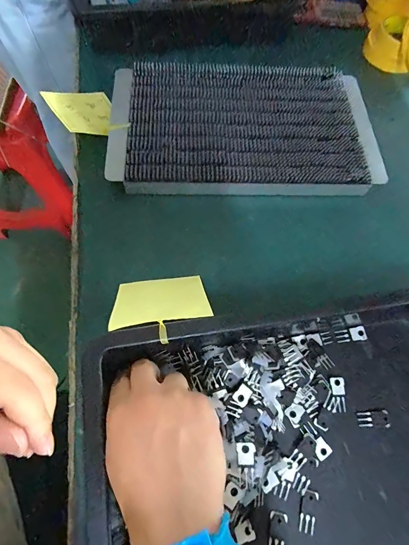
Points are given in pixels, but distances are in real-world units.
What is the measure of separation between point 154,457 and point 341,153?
43.0 centimetres

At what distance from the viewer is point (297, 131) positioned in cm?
44.3

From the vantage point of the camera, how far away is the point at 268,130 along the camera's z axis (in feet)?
1.442

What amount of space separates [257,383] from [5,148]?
929 millimetres

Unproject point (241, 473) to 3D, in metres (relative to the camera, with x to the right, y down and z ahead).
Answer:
(0.033, 0.178, 0.272)

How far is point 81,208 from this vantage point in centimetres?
39.4

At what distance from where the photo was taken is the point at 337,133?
443 mm

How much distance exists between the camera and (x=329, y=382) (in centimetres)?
32.7

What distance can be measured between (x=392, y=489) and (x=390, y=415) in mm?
66

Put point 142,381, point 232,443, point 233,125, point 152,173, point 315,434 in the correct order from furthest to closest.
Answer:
point 233,125
point 152,173
point 315,434
point 232,443
point 142,381

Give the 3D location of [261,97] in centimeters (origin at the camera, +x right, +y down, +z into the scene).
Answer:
(8.6, -26.4, 46.3)

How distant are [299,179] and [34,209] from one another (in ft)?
3.218

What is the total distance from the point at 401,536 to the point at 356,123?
19.36 inches

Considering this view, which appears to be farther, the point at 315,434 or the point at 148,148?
the point at 148,148

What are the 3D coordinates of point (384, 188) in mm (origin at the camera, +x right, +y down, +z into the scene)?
(262, -122, 448)

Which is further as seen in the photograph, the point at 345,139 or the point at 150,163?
the point at 345,139

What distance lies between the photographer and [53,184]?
3.323ft

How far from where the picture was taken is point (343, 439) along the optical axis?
1.023ft

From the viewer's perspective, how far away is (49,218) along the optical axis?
111.1cm

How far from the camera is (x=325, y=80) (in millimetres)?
492

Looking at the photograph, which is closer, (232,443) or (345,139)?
(232,443)

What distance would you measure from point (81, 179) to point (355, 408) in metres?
0.427

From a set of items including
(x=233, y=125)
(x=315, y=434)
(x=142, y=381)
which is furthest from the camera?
(x=233, y=125)
